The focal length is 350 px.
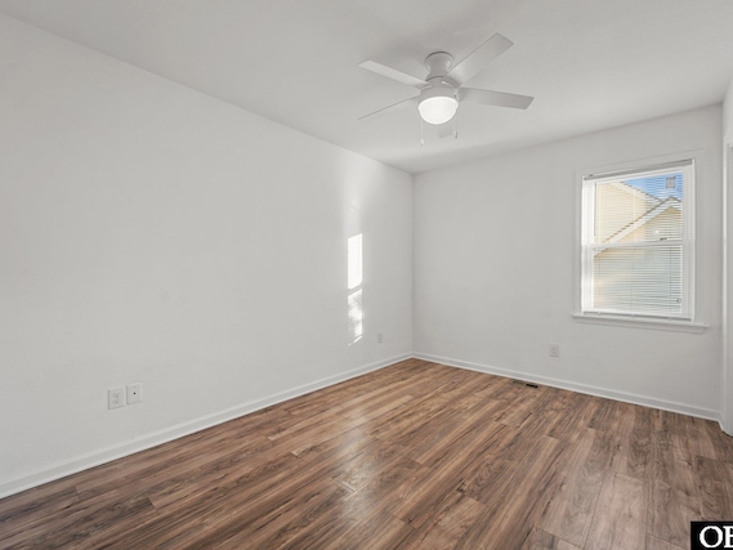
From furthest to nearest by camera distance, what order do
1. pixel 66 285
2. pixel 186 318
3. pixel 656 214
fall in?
1. pixel 656 214
2. pixel 186 318
3. pixel 66 285

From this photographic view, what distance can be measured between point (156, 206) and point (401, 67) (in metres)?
1.92

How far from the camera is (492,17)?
1.88 m

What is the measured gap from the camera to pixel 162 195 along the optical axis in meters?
2.51

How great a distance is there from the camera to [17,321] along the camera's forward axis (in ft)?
6.47

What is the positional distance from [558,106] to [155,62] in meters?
2.99

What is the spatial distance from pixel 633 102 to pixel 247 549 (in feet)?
12.8

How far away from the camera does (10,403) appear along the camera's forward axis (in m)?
1.95

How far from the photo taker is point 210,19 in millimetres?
1945

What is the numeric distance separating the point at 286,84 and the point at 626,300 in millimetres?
3536

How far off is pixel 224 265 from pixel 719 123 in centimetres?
415

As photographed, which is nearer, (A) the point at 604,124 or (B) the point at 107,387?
(B) the point at 107,387

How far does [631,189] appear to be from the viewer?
326 cm

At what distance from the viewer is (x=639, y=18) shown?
1.87 metres

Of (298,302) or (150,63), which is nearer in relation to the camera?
(150,63)

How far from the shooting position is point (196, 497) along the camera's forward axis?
1.89 meters

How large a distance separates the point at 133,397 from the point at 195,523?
1.05 metres

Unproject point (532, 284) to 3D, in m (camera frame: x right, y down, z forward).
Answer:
(1.81, 0.10, 3.79)

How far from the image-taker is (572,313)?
11.6 ft

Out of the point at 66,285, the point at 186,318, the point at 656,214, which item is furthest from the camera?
the point at 656,214

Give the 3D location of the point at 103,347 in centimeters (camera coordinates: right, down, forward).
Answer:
(-165, 45, 226)

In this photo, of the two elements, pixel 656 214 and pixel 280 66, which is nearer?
pixel 280 66

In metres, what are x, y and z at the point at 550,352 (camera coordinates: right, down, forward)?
(1.94, 0.81, 3.65)
